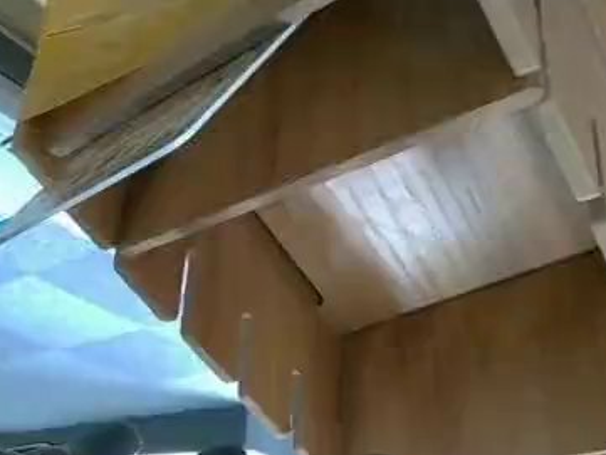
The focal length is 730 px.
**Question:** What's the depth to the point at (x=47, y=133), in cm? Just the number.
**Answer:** 15.8

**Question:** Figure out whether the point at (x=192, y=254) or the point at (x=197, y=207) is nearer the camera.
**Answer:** point at (x=197, y=207)

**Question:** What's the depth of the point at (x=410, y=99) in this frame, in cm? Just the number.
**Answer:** 13.2

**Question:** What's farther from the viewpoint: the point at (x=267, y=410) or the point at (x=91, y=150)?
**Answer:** point at (x=267, y=410)

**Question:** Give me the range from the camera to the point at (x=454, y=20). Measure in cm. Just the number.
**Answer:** 13.3

